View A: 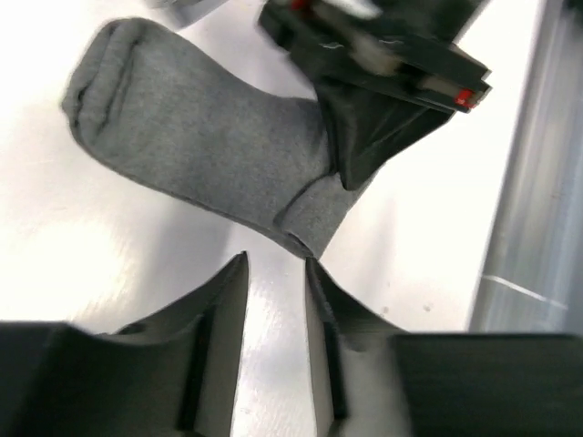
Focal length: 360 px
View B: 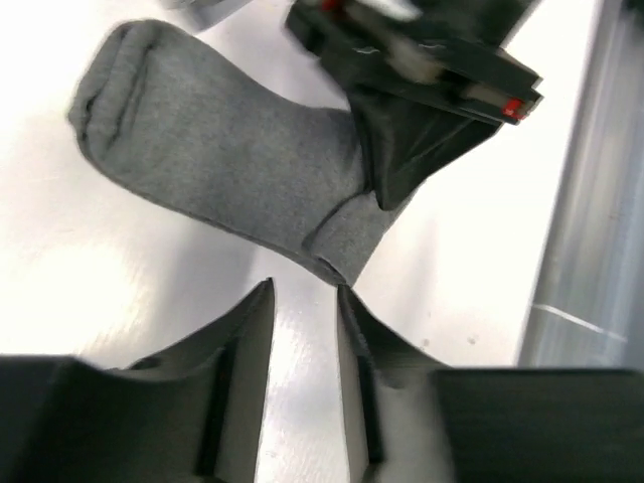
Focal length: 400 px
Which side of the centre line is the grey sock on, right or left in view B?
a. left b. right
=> a
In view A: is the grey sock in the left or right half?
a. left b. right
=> a
